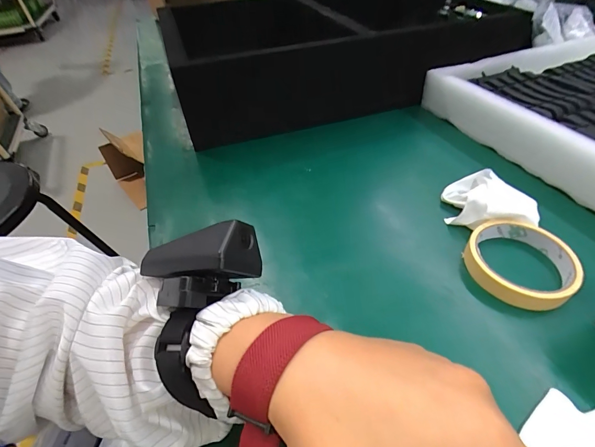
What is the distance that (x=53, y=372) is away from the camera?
0.199m

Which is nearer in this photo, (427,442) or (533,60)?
(427,442)

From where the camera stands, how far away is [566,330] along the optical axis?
10.41 inches

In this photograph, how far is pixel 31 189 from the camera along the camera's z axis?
0.699 meters

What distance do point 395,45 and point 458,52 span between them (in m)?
0.111

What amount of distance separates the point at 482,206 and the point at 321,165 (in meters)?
0.201

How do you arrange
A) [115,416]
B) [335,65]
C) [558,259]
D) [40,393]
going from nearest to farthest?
[115,416] → [40,393] → [558,259] → [335,65]

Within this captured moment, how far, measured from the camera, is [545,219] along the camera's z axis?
362 millimetres

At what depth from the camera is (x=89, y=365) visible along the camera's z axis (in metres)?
0.165

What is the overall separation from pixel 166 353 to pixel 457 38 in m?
0.594

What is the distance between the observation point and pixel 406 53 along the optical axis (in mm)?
515

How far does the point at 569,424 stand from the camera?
211mm

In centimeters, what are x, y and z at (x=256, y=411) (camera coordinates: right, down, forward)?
(-1.7, 7.9, 13.6)

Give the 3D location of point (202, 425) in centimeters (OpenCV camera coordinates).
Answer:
(-5.5, 11.7, 18.9)

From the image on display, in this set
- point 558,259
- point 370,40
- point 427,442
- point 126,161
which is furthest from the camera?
point 126,161

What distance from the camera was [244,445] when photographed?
15.0 centimetres

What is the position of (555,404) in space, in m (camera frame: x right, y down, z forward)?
(0.174, 0.121, 0.219)

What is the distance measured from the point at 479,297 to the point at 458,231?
81 mm

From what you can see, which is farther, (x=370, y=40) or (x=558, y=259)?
(x=370, y=40)

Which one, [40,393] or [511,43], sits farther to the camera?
[511,43]

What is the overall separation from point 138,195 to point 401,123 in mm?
1442

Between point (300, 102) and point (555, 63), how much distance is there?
42.1 centimetres

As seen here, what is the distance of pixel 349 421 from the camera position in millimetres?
117
